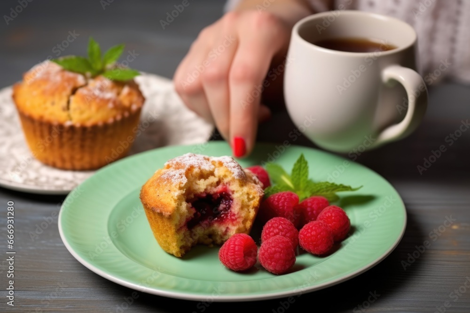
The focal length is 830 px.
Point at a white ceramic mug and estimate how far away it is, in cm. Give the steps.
Pixel: (353, 81)
Endpoints: (292, 36), (415, 127)
Span in the image = sqrt((415 - 292)^2 + (127 - 36)^2) = 153 px
Physical span: about 10.0 cm
Distance from the camera = focal length * physical span / span in the image = 830 * 10.0 / 153 = 54.2 cm
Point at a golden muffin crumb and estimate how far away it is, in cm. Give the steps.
Pixel: (200, 201)
Endpoints: (145, 213), (261, 188)
Span in the image = sqrt((261 - 145)^2 + (213 - 188)^2) = 119 px
Physical span: about 7.2 cm
Distance from the camera = focal length * physical span / span in the image = 830 * 7.2 / 119 = 50.2 cm
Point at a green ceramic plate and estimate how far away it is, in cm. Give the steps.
Pixel: (199, 273)
Endpoints: (61, 233), (404, 226)
Span in the image = sqrt((404 - 61)^2 + (233 - 226)^2) = 343 px
Physical span: about 20.4 cm
Distance from the camera = focal length * physical span / span in the image = 830 * 20.4 / 343 = 49.4 cm
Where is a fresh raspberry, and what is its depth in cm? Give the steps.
Pixel: (277, 255)
Endpoints: (274, 236), (279, 273)
Span in the image = sqrt((279 - 274)^2 + (273 - 236)^2) = 37 px
Physical span: about 2.1 cm
Distance from the camera = focal length * physical span / span in the image = 830 * 2.1 / 37 = 47.1 cm
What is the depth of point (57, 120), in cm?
59.2
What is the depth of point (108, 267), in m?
0.457
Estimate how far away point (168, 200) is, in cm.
48.8
